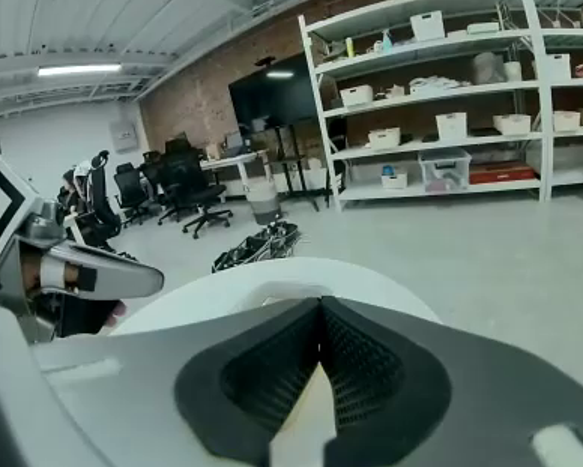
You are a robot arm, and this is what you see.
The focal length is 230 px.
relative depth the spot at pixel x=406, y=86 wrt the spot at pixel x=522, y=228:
0.69 metres
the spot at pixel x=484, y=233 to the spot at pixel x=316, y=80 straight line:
1.99 metres
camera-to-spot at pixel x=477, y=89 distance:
1.21 metres
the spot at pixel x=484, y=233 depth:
1.35 metres
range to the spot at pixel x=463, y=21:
1.23 metres
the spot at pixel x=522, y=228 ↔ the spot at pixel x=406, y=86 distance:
1.82 metres
